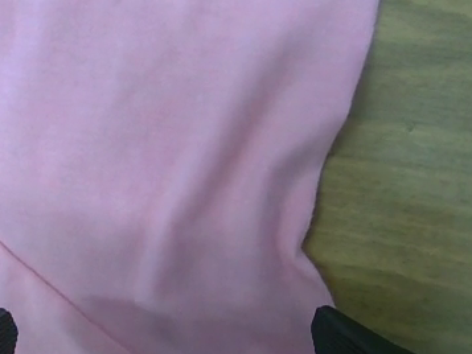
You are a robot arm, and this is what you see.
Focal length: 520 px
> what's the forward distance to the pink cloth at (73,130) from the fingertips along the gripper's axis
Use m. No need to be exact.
Estimated 0.06 meters.
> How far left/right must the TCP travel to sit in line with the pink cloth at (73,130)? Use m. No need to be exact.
Estimate: 0.03 meters left.
